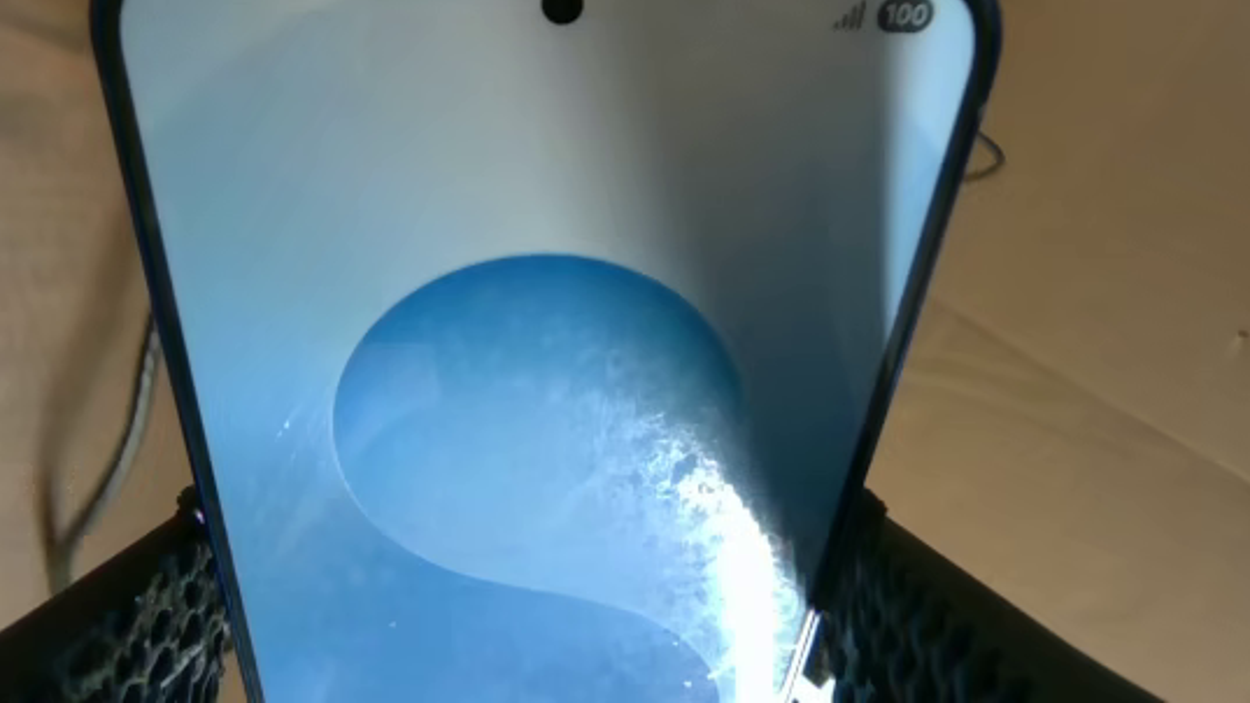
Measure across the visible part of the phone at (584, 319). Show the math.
Physical span ≈ 7.4 cm
Opposite edges: (154, 307), (908, 329)
Apparent span = √((908 - 154)² + (329 - 307)²) = 754 px
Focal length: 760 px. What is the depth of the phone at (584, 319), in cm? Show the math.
Distance = focal length · physical span / apparent span = 760 · 7.4 / 754 = 7.5 cm
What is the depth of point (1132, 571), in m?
0.761
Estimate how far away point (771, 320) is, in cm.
7.5
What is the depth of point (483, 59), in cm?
6.4
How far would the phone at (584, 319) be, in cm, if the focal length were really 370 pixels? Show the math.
Distance = focal length · physical span / apparent span = 370 · 7.4 / 754 = 3.6 cm
